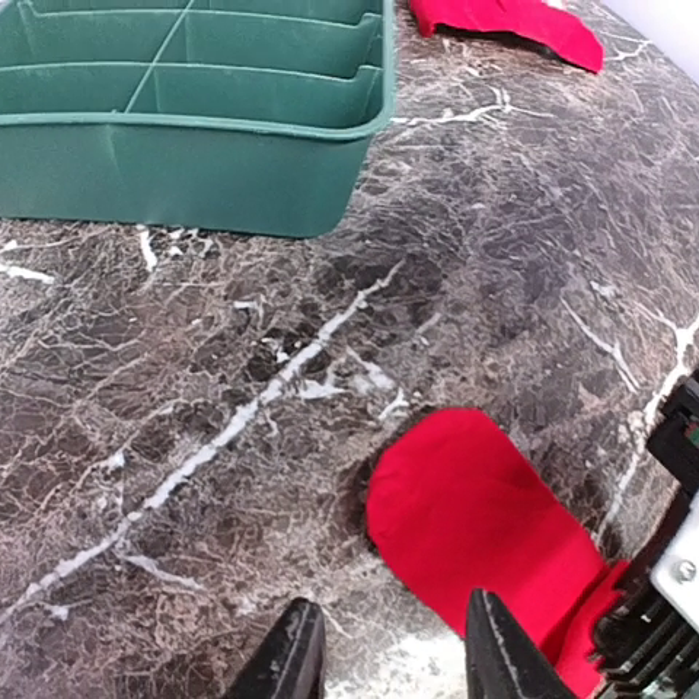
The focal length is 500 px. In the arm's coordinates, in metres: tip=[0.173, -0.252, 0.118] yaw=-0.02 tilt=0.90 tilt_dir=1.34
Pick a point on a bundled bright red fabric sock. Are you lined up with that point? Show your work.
Bundled bright red fabric sock: pixel (465, 517)
Spot straight below the gripper: (325, 596)
Offset right in the image ~ 0.060 m
Offset up in the image ~ 0.033 m
Image right, in the arm's axes = (cos(yaw), sin(yaw)) = (cos(-0.02), sin(-0.02)) = (1.000, -0.020)
Image up, in the arm's axes = (-sin(yaw), cos(yaw)) = (0.020, 1.000)
Move = offset right * image right + offset up * image up = 0.060 * (1.000, -0.020) + 0.033 * (0.020, 1.000) = (0.061, 0.032) m
Target = tip + move = (0.173, -0.252) + (0.061, 0.032) = (0.234, -0.220) m
Distance to move = sqrt(0.061**2 + 0.032**2) = 0.069 m
Lined up (within 0.02 m)? 0.069 >= 0.02, so no
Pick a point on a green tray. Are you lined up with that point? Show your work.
Green tray: pixel (80, 131)
Spot straight below the gripper: (325, 596)
Offset right in the image ~ -0.118 m
Offset up in the image ~ 0.161 m
Image right, in the arm's axes = (cos(yaw), sin(yaw)) = (cos(-0.02), sin(-0.02)) = (1.000, -0.020)
Image up, in the arm's axes = (-sin(yaw), cos(yaw)) = (0.020, 1.000)
Move = offset right * image right + offset up * image up = -0.118 * (1.000, -0.020) + 0.161 * (0.020, 1.000) = (-0.115, 0.163) m
Target = tip + move = (0.173, -0.252) + (-0.115, 0.163) = (0.058, -0.089) m
Distance to move = sqrt((-0.115)**2 + 0.163**2) = 0.199 m
Lined up (within 0.02 m)? 0.199 >= 0.02, so no
